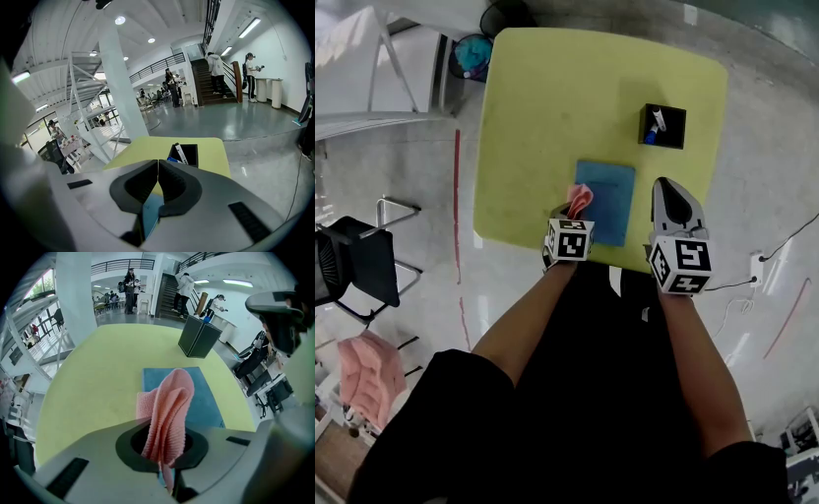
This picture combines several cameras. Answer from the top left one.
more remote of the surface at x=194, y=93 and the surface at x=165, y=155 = surface at x=194, y=93
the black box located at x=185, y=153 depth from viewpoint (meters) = 0.24
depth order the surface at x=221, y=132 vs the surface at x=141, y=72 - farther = surface at x=141, y=72
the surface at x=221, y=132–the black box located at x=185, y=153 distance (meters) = 1.14
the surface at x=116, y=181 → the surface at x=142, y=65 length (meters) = 6.86
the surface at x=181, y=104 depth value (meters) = 3.17
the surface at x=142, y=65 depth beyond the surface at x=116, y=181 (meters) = 4.88
